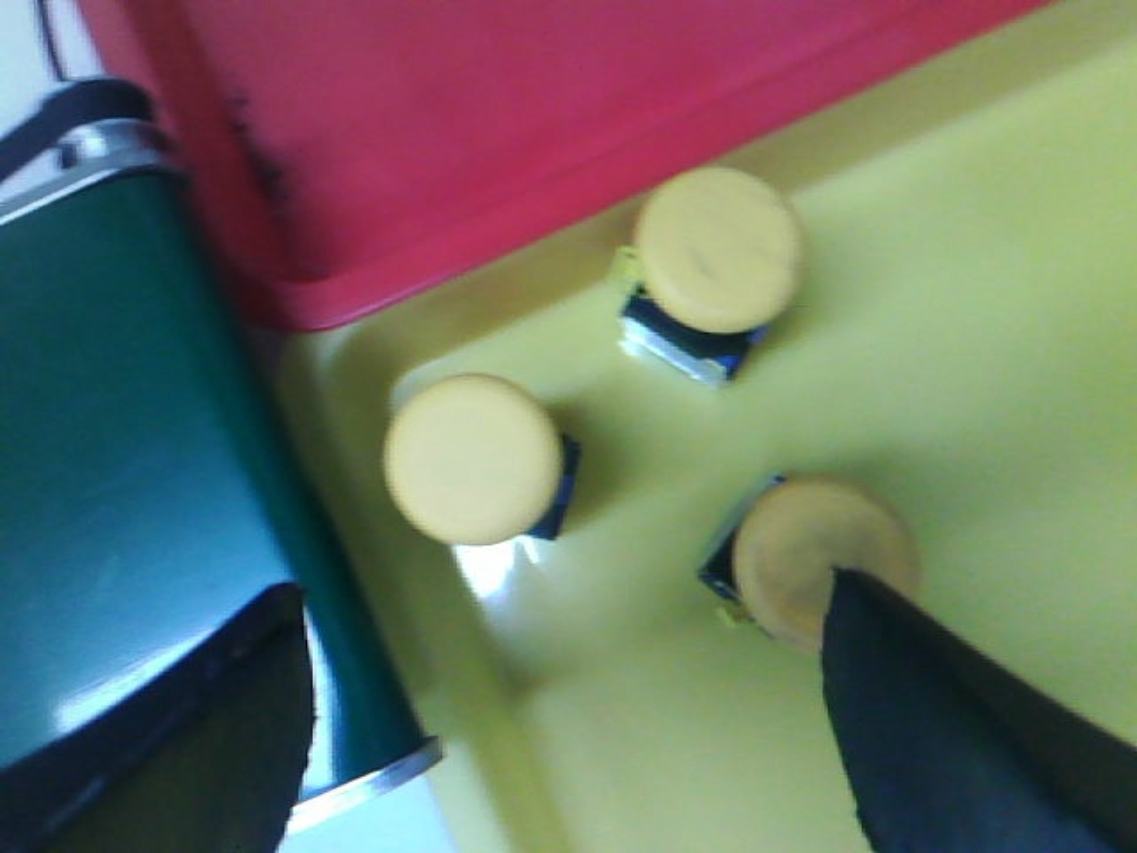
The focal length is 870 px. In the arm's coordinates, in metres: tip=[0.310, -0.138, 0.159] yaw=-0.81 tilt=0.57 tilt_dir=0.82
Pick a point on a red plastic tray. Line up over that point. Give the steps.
Red plastic tray: pixel (377, 146)
Going straight down, the gripper lands at: (601, 614)
Error right in the picture ≈ -0.069 m
Error up in the picture ≈ 0.150 m
Picture right, in the arm's axes = (cos(yaw), sin(yaw)) = (cos(-0.81), sin(-0.81)) = (0.689, -0.724)
Picture up, in the arm's axes = (-sin(yaw), cos(yaw)) = (0.724, 0.689)
Move = error right * picture right + error up * picture up = -0.069 * (0.689, -0.724) + 0.150 * (0.724, 0.689) = (0.061, 0.153) m
New position = tip + move = (0.310, -0.138) + (0.061, 0.153) = (0.371, 0.015) m
Distance to move = sqrt(0.061^2 + 0.153^2) = 0.165 m
Lined up already (within 0.02 m)? 0.165 >= 0.02, so no
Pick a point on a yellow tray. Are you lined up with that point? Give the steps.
Yellow tray: pixel (949, 365)
Going straight down, the gripper lands at: (601, 614)
Error right in the picture ≈ 0.106 m
Error up in the picture ≈ 0.073 m
Picture right, in the arm's axes = (cos(yaw), sin(yaw)) = (cos(-0.81), sin(-0.81)) = (0.689, -0.724)
Picture up, in the arm's axes = (-sin(yaw), cos(yaw)) = (0.724, 0.689)
Move = error right * picture right + error up * picture up = 0.106 * (0.689, -0.724) + 0.073 * (0.724, 0.689) = (0.126, -0.026) m
New position = tip + move = (0.310, -0.138) + (0.126, -0.026) = (0.436, -0.164) m
Distance to move = sqrt(0.126^2 + (-0.026)^2) = 0.129 m
Lined up (within 0.02 m)? 0.129 >= 0.02, so no
